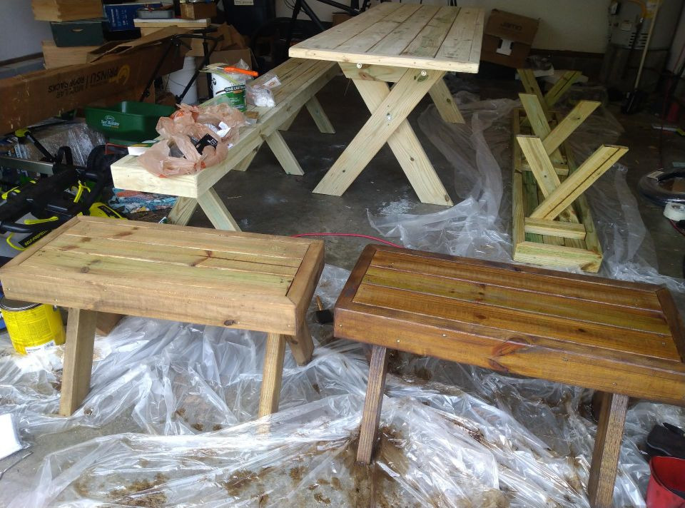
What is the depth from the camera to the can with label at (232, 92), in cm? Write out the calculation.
Edges: (239, 74), (239, 110)
Physical size across the line of sight ≈ 16.4 cm
Apparent size = 110 - 74 = 36 px
Focal length ≈ 520 px
Distance from the camera = focal length * physical size / apparent size = 520 * 16.4 / 36 = 236.9 cm
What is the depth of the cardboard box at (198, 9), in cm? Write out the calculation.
Edges: (179, 9), (216, 9)
Physical size across the line of sight ≈ 33.8 cm
Apparent size = 216 - 179 = 37 px
Distance from the camera = focal length * physical size / apparent size = 520 * 33.8 / 37 = 475.0 cm
